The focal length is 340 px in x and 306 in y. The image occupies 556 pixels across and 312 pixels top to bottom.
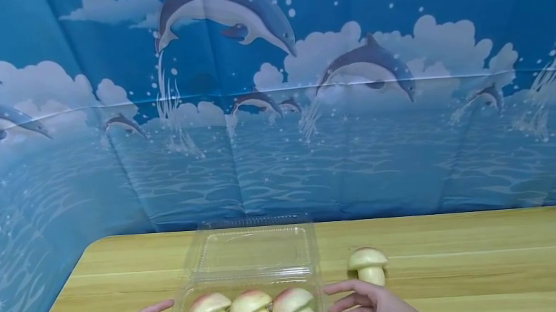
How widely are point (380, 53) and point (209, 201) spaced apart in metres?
0.435

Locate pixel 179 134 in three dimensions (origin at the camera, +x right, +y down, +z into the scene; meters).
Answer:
(-0.171, -0.041, 0.585)

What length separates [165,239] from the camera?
0.686 m

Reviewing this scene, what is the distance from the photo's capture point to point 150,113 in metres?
0.555

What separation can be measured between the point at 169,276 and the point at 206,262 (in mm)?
69

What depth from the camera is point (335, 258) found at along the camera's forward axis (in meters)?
0.583

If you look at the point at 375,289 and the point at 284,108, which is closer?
the point at 375,289

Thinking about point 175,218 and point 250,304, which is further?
point 175,218

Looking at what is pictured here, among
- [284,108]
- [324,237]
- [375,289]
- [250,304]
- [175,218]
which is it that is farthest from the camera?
[175,218]

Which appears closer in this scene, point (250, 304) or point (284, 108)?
point (250, 304)

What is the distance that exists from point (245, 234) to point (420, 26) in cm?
47.9

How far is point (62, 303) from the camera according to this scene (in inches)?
21.48

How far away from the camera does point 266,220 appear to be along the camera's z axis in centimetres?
70.7

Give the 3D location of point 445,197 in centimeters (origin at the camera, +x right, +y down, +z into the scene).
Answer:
(32.8, 9.2, 66.1)

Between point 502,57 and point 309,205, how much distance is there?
411 millimetres

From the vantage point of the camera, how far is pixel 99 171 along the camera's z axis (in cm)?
60.3

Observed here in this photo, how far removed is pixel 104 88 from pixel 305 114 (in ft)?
1.039

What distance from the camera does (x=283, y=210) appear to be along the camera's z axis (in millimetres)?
691

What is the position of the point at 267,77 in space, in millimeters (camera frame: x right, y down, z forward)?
(-16, -131, 528)

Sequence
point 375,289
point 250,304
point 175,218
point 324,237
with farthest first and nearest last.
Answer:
point 175,218 > point 324,237 > point 250,304 > point 375,289

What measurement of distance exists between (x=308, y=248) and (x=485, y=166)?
36.0 cm

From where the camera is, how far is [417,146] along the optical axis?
0.598 metres

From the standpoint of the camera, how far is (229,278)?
1.842ft
